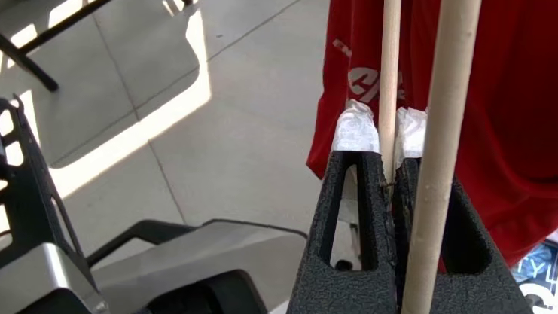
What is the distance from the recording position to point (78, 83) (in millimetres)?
1302

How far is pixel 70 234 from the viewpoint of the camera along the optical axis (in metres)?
0.576

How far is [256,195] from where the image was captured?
994 millimetres

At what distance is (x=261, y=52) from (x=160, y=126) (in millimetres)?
286

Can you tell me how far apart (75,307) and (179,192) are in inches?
21.90

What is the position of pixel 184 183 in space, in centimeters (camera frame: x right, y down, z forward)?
(-19.4, 5.4, 106.5)

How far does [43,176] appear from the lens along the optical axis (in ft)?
1.944

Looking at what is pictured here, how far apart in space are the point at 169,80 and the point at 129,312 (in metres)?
0.628

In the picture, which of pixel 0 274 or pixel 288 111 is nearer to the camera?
pixel 0 274

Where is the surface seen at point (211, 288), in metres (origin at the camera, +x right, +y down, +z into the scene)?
(-0.089, 0.180, 0.695)

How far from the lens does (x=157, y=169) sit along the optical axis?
1.105m

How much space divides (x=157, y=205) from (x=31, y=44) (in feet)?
1.706

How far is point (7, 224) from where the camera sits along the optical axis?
0.576m

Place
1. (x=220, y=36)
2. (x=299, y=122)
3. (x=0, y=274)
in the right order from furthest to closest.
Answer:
(x=220, y=36) > (x=299, y=122) > (x=0, y=274)

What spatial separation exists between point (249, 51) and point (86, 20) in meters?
0.527

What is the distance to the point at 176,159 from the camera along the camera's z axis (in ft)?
3.604

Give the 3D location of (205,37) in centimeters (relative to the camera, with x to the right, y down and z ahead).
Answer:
(-17.6, -29.4, 122.3)

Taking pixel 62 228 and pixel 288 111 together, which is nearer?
pixel 62 228

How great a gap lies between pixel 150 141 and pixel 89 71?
0.312 metres

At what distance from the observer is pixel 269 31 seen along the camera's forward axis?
1.163 meters

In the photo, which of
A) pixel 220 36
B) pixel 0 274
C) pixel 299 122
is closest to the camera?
pixel 0 274

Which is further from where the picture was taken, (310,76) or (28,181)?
(310,76)

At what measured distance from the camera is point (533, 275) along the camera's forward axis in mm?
457
